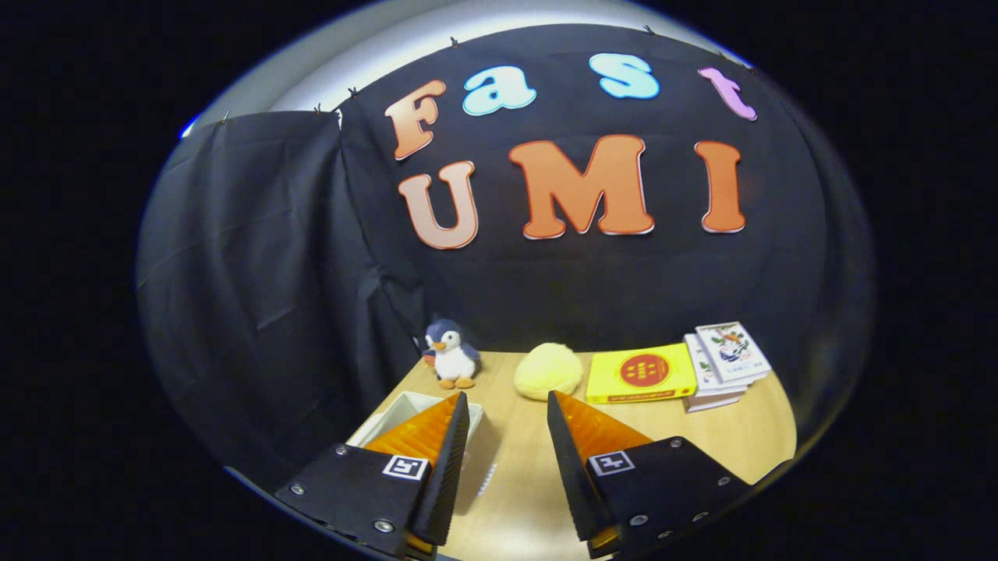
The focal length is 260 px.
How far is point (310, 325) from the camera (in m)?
0.751
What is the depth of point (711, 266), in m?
0.548
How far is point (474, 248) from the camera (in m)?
0.817
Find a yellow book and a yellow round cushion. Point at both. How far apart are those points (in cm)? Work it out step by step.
Yellow book: pixel (642, 375), depth ≈ 50.2 cm
Yellow round cushion: pixel (549, 368), depth ≈ 54.7 cm
Gap in the image plane ≈ 21.9 cm
Depth gap = 54.7 - 50.2 = 4.5 cm
Total distance = √(gap in the image plane² + depth gap²) = √(21.9² + 4.5²) = 22.4 cm
